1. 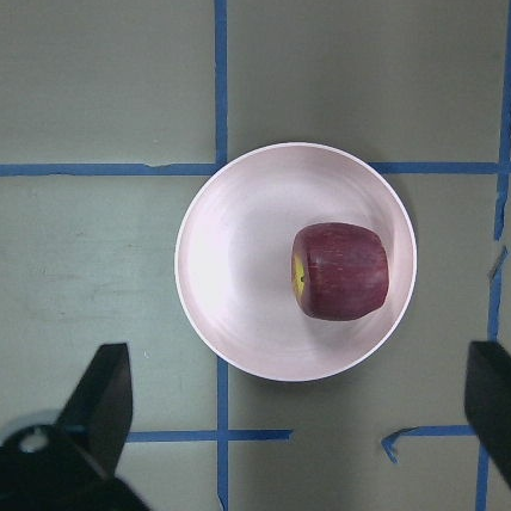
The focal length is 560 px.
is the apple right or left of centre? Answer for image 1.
Right.
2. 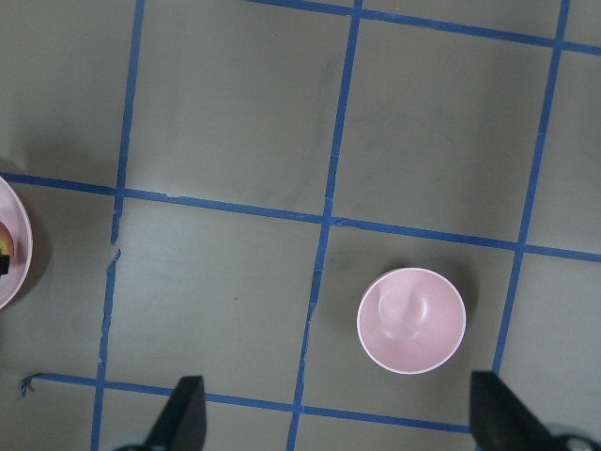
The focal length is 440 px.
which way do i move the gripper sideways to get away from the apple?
Right.
